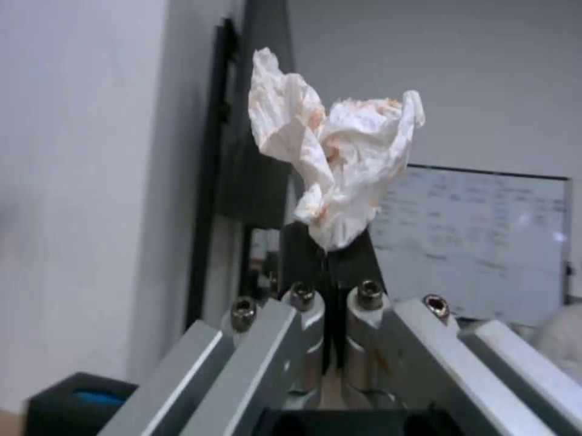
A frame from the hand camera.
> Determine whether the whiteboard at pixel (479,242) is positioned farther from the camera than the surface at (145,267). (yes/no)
Yes
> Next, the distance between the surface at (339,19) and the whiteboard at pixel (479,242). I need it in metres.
Around 2.082 m, point to point.
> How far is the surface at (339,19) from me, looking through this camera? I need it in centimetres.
296.8 cm or so.
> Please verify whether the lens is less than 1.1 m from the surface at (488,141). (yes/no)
No
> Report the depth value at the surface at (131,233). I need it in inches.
The surface at (131,233) sits about 27.0 in away.
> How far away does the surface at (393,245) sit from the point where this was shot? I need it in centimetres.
I'd estimate 264.1 cm.
